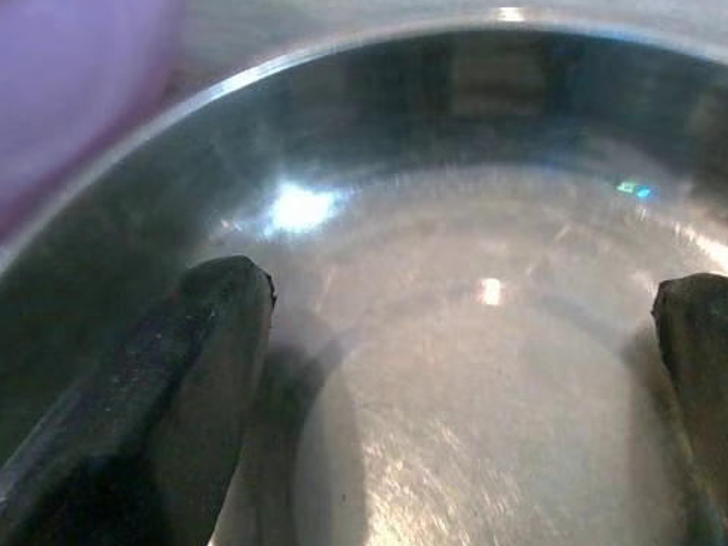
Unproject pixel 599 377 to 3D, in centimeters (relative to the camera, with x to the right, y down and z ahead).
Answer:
(4.1, 1.8, 10.2)

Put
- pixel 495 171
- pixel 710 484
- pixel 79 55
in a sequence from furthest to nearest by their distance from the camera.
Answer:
pixel 495 171
pixel 79 55
pixel 710 484

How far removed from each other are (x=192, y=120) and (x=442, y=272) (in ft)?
0.182

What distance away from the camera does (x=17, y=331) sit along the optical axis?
0.099 m

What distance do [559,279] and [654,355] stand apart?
0.022 metres

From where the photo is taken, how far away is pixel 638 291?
11.1 cm

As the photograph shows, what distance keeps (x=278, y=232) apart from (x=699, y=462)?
80mm

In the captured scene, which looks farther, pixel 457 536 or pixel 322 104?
pixel 322 104

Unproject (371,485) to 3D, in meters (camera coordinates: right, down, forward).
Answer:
(0.001, 0.034, 0.097)

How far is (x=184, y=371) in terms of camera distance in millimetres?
67

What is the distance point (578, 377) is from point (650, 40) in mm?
61

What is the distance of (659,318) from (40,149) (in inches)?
4.29

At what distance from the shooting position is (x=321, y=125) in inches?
4.79

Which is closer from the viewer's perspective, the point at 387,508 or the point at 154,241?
the point at 387,508

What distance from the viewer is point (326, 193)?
0.383ft

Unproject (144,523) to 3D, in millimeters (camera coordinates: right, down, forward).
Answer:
(-22, 25, 62)

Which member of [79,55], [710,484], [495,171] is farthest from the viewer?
[495,171]

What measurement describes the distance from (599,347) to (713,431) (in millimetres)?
28

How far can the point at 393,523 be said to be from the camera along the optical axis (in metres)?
0.094

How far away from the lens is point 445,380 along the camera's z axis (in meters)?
0.107

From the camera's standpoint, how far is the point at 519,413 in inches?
3.99

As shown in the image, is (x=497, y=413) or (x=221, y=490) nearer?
(x=221, y=490)

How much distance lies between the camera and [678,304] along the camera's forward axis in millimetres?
90
